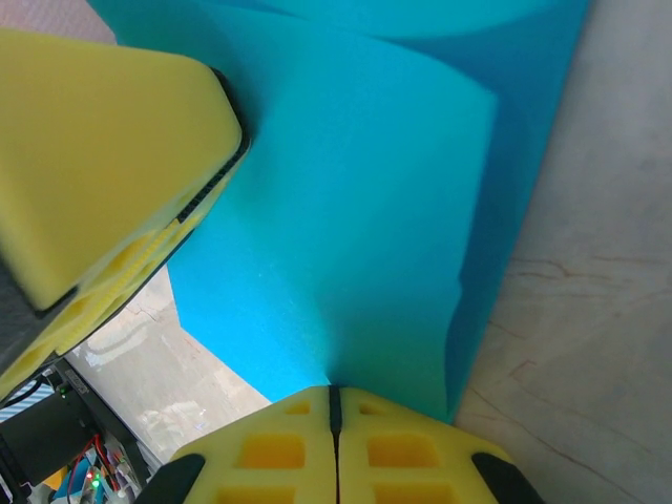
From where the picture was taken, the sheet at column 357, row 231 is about 69 mm away.
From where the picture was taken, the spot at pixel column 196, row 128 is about 62 mm away.
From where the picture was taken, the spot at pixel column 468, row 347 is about 63 mm away.
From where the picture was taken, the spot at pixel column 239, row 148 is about 77 mm away.
